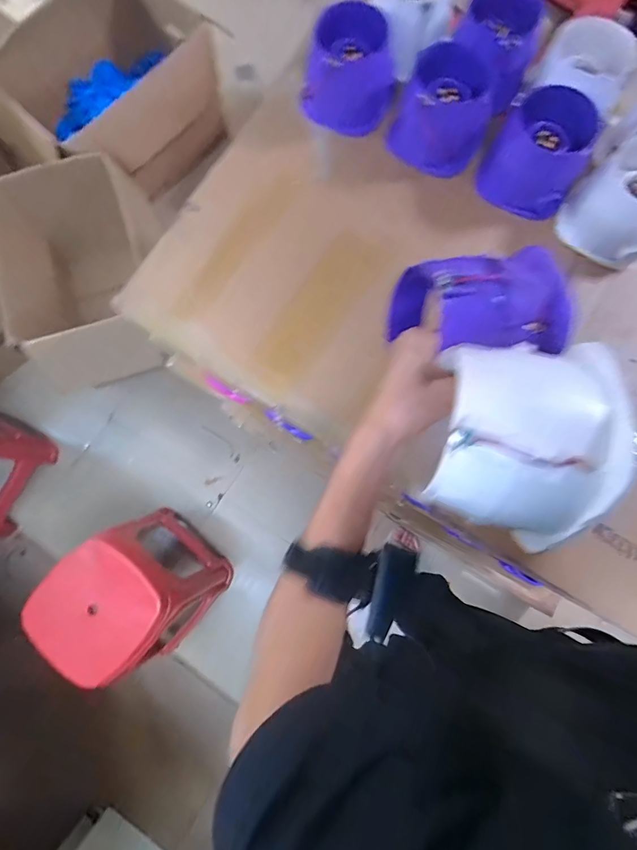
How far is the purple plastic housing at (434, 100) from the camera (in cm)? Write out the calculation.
Opposite edges: (468, 49), (419, 171)
Real size: about 19.7 cm
Size in the image = sqrt((468 - 419)^2 + (171 - 49)^2) = 131 px
Focal length: about 410 px
Depth = focal length * real size / size in the image = 410 * 19.7 / 131 = 61.7 cm
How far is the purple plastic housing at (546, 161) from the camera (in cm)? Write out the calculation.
Opposite edges: (577, 91), (507, 212)
Real size: about 20.2 cm
Size in the image = sqrt((577 - 507)^2 + (212 - 91)^2) = 140 px
Depth = focal length * real size / size in the image = 410 * 20.2 / 140 = 59.2 cm
